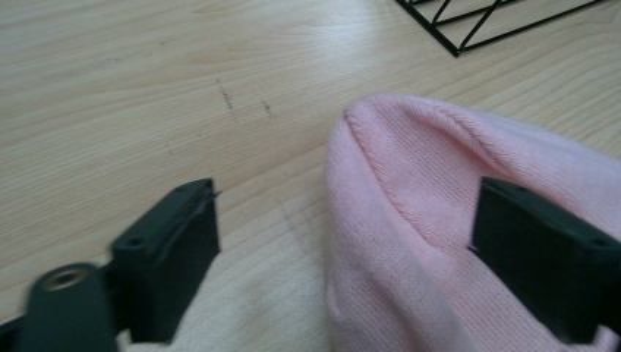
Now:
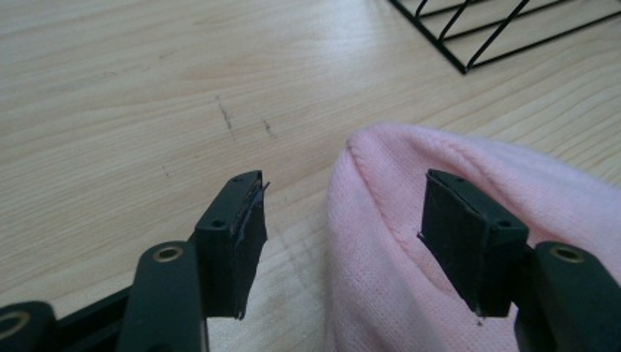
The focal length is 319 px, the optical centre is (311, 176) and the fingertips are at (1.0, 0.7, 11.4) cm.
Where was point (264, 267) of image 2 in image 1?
[264, 237]
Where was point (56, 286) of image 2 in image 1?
[66, 256]
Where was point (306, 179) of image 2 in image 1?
[306, 155]
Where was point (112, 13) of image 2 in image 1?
[113, 3]
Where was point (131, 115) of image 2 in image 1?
[134, 97]
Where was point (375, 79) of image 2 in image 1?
[371, 62]
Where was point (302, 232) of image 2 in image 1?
[302, 203]
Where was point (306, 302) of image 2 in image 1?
[307, 268]
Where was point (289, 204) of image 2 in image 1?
[289, 178]
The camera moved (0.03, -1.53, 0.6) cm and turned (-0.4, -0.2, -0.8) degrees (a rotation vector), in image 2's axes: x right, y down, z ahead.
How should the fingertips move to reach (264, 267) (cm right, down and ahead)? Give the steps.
In image 1: (264, 237)
Lens distortion: small
Corrected for the turn = (264, 237) rotated by (0.4, 0.2, 0.8) degrees = (264, 234)
Parallax in y = 234 - 267 = -33 px
Pixels from centre = 234 - 176 = 58 px
Depth = (focal length × move down - pixels from centre × move ahead) / parallax = (319 × (-1.53) - 58 × 0.6) / (-33) = (-488.07 - 34.8) / (-33) = -522.87 / (-33) = 15.8 cm
Right of the camera = (x - centre x) × depth / focal length = (264 - 311) × 15.8 / 319 = -2.3 cm
Down from the camera = (y - centre y) × depth / focal length = (267 - 176) × 15.8 / 319 = 4.5 cm
From the fingertips = (right, down, depth) - fingertips = (-2.3, 4.5, 15.8) - (1.0, 0.7, 11.4) = (-3.3, 3.8, 4.4) cm
Between the fingers? no
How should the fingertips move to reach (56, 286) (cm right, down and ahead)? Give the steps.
In image 1: (66, 256)
Lens distortion: small
Corrected for the turn = (66, 256) rotated by (0.4, 0.2, 0.8) degrees = (67, 250)
Parallax in y = 250 - 286 = -36 px
Pixels from centre = 250 - 176 = 74 px
Depth = (focal length × move down - pixels from centre × move ahead) / parallax = (319 × (-1.53) - 74 × 0.6) / (-36) = (-488.07 - 44.4) / (-36) = -532.47 / (-36) = 14.8 cm
Right of the camera ≈ -12.0 cm
Down from the camera ≈ 5.2 cm
From the fingertips = (right, down, depth) - fingertips = (-12.0, 5.2, 14.8) - (1.0, 0.7, 11.4) = (-13.0, 4.5, 3.4) cm
Between the fingers? no
